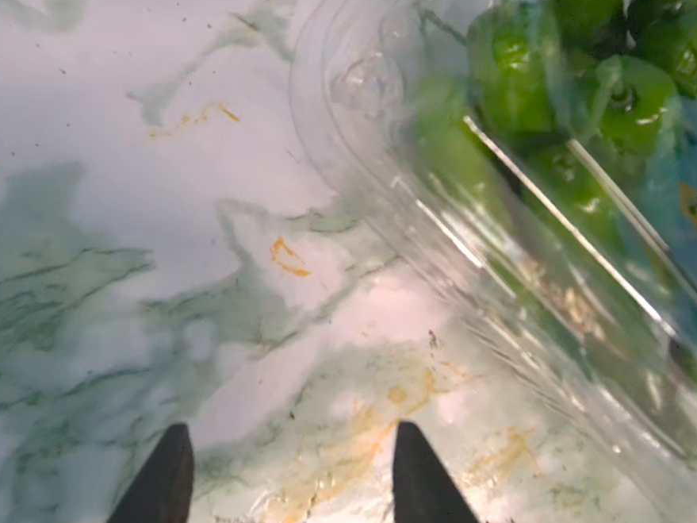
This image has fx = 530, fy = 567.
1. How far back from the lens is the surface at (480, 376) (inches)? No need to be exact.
7 inches.
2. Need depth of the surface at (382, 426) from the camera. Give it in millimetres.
156 millimetres.
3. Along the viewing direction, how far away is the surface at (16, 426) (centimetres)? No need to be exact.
12 centimetres.
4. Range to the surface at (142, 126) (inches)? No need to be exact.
5 inches.
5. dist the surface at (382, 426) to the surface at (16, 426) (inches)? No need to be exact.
4 inches.
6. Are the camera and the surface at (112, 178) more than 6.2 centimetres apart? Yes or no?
Yes.
